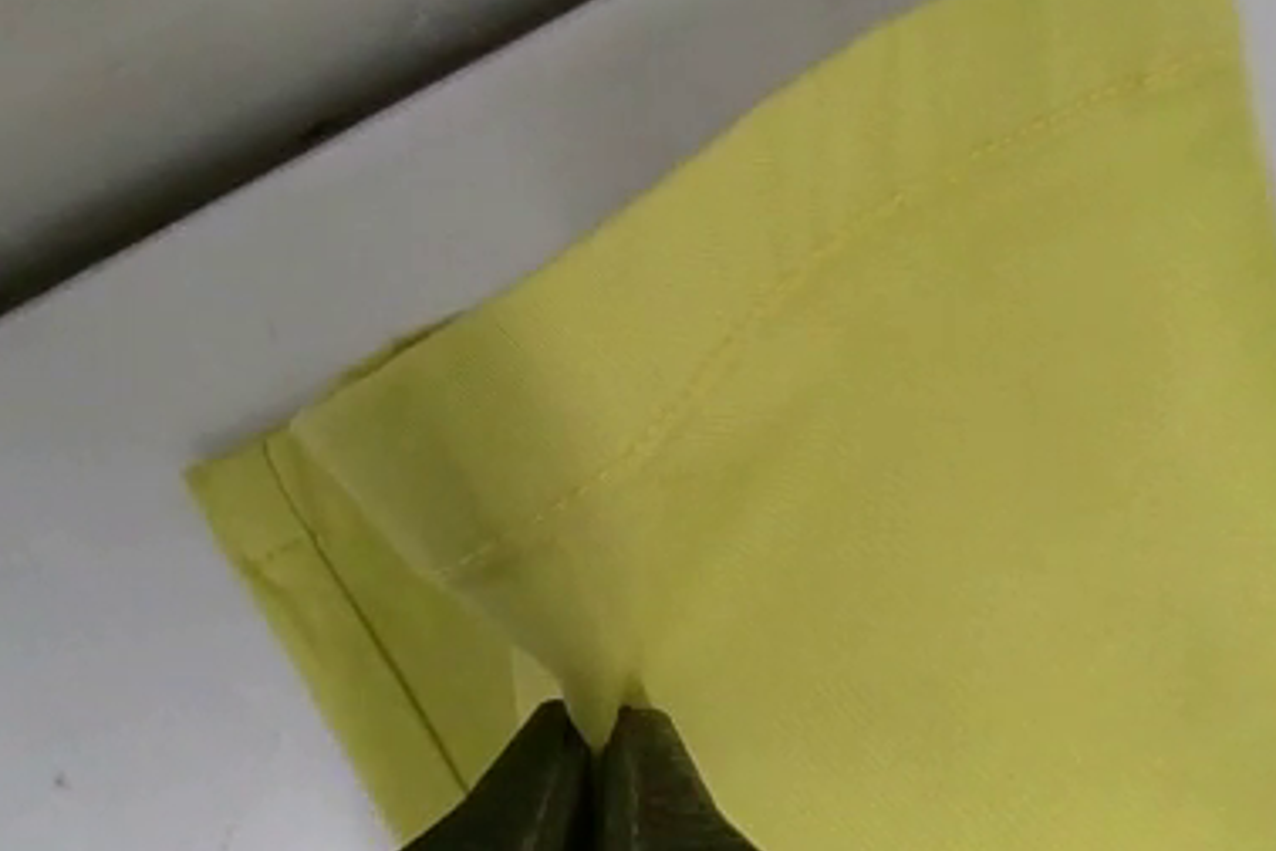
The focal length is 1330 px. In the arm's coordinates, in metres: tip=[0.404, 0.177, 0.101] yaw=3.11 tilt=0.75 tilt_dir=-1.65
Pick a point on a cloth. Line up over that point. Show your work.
Cloth: at (913, 430)
Going straight down, the gripper lands at: (598, 622)
Gap right in the image ≈ 0.053 m
Gap up in the image ≈ 0.032 m
Image right, in the arm's axes = (cos(yaw), sin(yaw)) = (cos(3.11), sin(3.11)) = (-1.000, 0.032)
Image up, in the arm's axes = (-sin(yaw), cos(yaw)) = (-0.032, -1.000)
Move = gap right × image right + gap up × image up = 0.053 × (-1.000, 0.032) + 0.032 × (-0.032, -1.000) = (-0.054, -0.030) m
Target = tip + move = (0.404, 0.177) + (-0.054, -0.030) = (0.350, 0.147) m
Length of the move = √((-0.054)² + (-0.030)²) = 0.062 m
Already lined up (within 0.02 m)? 0.062 ≥ 0.02, so no
